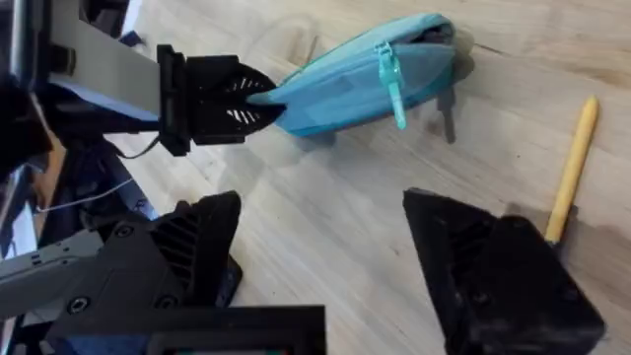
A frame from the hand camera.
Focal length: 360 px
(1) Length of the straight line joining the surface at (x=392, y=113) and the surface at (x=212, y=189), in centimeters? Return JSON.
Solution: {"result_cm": 33.0}
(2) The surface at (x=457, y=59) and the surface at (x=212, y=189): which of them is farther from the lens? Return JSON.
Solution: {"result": "surface at (x=212, y=189)"}
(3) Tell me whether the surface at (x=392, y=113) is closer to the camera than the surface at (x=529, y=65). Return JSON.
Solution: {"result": false}
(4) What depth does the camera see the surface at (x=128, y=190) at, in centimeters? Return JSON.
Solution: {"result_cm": 153.0}
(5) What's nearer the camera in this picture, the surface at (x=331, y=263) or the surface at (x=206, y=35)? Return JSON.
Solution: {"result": "surface at (x=331, y=263)"}
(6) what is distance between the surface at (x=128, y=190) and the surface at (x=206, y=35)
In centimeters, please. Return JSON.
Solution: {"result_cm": 112.7}
